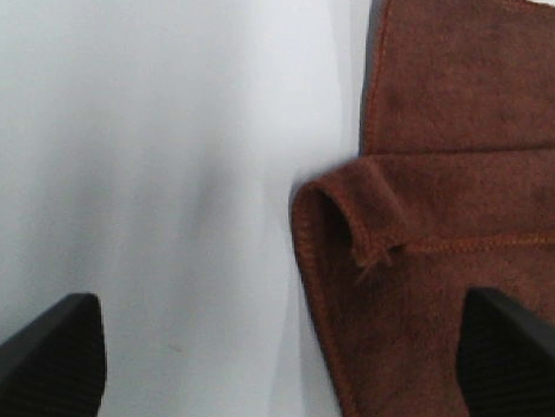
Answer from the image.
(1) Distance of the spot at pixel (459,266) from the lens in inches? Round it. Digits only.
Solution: 8
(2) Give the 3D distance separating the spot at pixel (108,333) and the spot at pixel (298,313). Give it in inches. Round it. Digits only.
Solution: 2
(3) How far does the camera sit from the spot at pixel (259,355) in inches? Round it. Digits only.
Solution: 7
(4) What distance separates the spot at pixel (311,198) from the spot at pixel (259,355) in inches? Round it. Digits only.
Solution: 2
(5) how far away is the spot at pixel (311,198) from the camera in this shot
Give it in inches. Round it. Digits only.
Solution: 7
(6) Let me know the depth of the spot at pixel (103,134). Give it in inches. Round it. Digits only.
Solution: 7
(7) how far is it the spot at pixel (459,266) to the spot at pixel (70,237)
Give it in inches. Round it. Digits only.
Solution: 5
